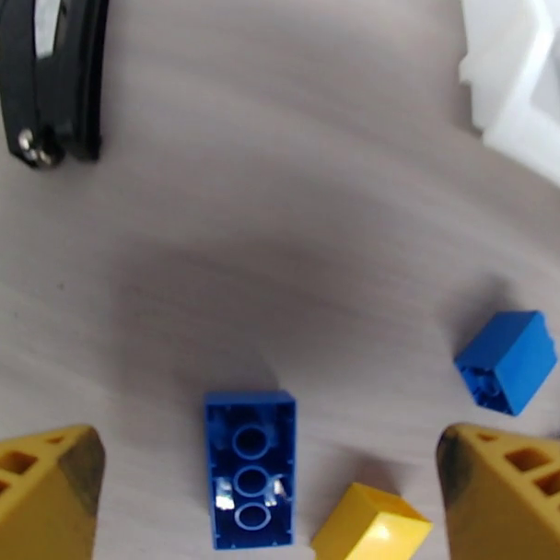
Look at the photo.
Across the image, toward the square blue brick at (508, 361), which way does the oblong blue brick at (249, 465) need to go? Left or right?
right
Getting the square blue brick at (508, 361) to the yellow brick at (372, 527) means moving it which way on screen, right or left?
left
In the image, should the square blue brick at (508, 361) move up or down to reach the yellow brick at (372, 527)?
down
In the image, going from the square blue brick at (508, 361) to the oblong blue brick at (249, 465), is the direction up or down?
down
